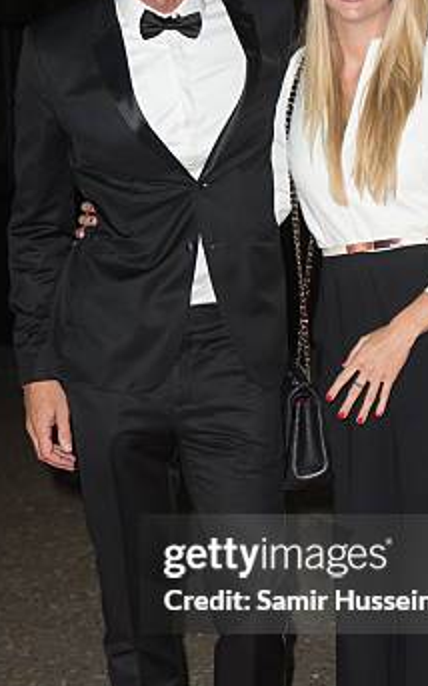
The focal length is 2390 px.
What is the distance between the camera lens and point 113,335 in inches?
193

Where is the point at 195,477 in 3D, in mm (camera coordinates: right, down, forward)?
(-40, 279, 4964)

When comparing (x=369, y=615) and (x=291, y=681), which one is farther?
(x=291, y=681)

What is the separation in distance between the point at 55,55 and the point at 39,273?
459mm

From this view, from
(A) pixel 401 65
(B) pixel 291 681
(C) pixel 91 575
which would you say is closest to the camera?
(A) pixel 401 65

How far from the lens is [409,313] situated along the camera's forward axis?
4.59 meters

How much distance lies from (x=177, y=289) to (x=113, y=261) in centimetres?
15

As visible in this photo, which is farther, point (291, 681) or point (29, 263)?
point (291, 681)

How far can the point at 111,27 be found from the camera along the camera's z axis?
4.90m

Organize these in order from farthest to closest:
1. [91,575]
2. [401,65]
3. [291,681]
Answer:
1. [91,575]
2. [291,681]
3. [401,65]

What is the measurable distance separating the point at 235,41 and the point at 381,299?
2.09ft

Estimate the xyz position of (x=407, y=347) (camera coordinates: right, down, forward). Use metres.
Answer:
(0.37, 0.01, 4.60)

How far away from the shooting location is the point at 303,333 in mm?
4924

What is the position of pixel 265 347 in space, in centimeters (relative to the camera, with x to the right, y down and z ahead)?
(10, 1, 490)

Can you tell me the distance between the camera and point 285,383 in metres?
4.95

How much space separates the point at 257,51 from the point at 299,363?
0.65 m

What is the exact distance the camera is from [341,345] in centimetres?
481

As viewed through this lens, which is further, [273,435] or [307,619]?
[307,619]

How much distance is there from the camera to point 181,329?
4.87 m

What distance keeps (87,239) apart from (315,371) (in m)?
0.55

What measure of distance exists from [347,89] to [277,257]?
41 centimetres

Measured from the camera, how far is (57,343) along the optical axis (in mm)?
5011

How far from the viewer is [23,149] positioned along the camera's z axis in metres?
4.92
